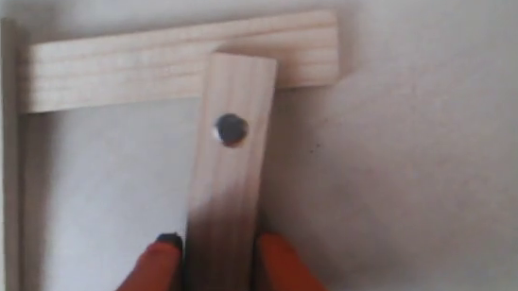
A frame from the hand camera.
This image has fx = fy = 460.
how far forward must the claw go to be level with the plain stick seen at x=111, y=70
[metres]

0.015 m

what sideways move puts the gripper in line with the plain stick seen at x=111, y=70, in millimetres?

left 27 mm

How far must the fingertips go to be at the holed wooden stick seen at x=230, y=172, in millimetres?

29 mm

